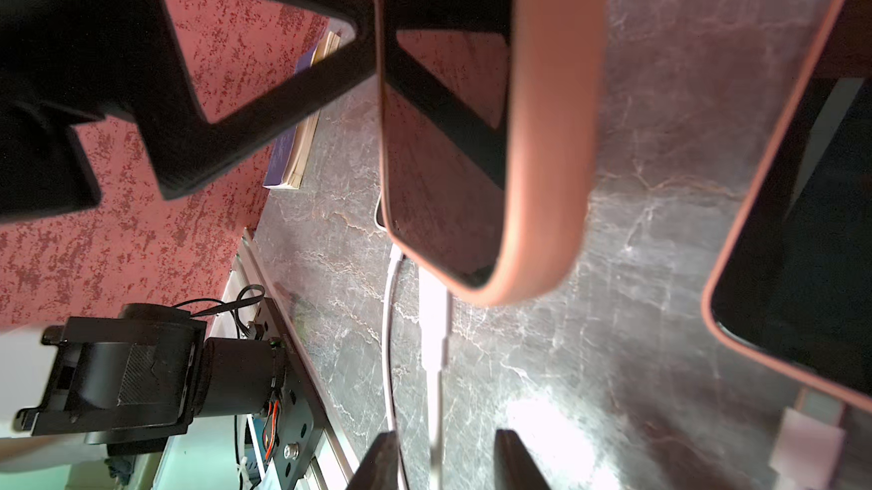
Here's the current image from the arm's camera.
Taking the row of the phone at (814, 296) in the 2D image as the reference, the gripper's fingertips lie below it.
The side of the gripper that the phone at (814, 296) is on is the right.
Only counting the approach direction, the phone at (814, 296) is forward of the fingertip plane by 0.6 inches.
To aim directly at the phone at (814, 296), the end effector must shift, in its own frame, up.
